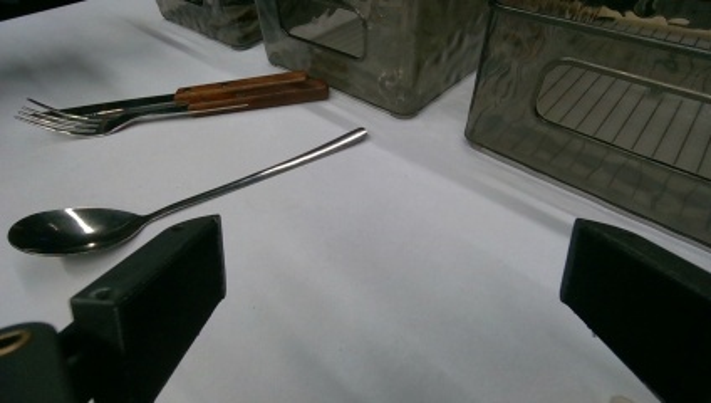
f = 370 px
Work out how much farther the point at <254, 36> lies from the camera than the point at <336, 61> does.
Around 3.2 inches

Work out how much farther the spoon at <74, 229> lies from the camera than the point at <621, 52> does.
Around 1.2 inches

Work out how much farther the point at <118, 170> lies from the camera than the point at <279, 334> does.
Around 3.0 inches

